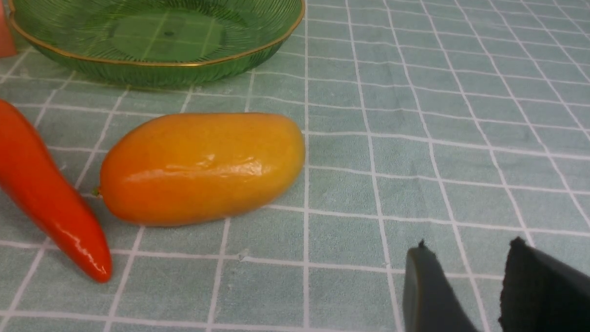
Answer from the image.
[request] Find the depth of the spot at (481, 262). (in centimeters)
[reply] 26.1 cm
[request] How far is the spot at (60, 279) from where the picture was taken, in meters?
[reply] 0.230 m
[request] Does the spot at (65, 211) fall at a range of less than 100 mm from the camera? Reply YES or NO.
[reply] NO
